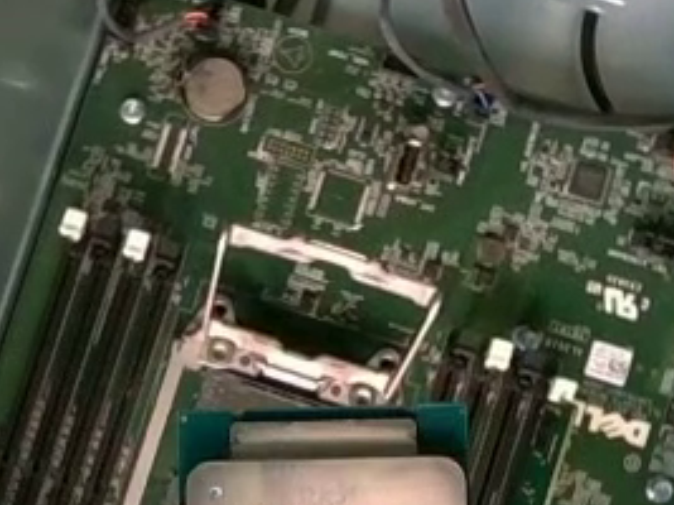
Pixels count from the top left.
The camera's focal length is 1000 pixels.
Query: Could you figure out which of the motherboard at (672, 286) and the surface at (213, 445) is farther away?
Result: The motherboard at (672, 286).
Query: What's the depth to the surface at (301, 203)?
Result: 12.7 inches.
Query: Distance of the motherboard at (672, 286) relative to the surface at (107, 188)?
Result: 7.2 inches.
Query: Give me the range from the camera to the surface at (422, 87).
Result: 12.7 inches.
Query: Please report the distance between the lens and the surface at (107, 188).
Result: 12.5 inches.
Query: How far does the camera sit from the surface at (412, 97)?
Result: 12.7 inches.
Query: For this image, determine the depth of the surface at (109, 329).
Result: 12.4 inches.
Query: Next, the distance between the surface at (543, 402) and the surface at (109, 329).
Result: 5.4 inches.
